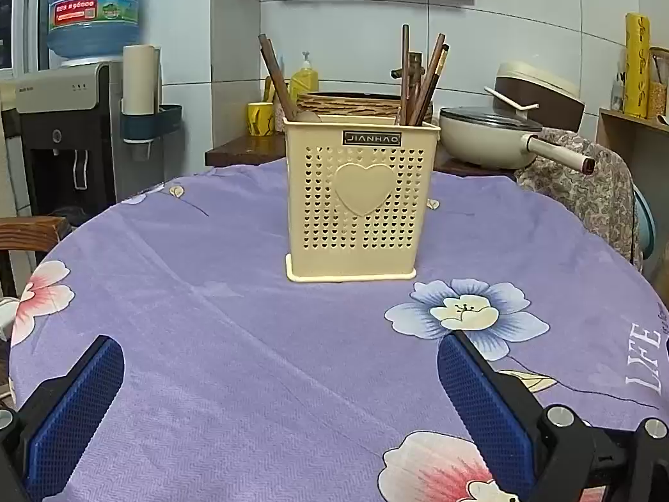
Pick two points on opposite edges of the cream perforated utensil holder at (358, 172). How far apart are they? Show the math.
Physical size ≈ 13.2 cm
Opposite edges: (288, 199), (427, 196)
Size in pixels = √((427 − 288)² + (199 − 196)²) = 139 px
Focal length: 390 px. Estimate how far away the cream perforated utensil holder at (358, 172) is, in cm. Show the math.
Depth = focal length × physical size / size in pixels = 390 × 13.2 / 139 = 37.0 cm
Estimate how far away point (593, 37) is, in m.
0.960
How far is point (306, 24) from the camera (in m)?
1.256
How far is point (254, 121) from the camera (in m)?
1.237
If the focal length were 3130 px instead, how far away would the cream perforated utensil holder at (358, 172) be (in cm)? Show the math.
Depth = focal length × physical size / size in pixels = 3130 × 13.2 / 139 = 297.2 cm
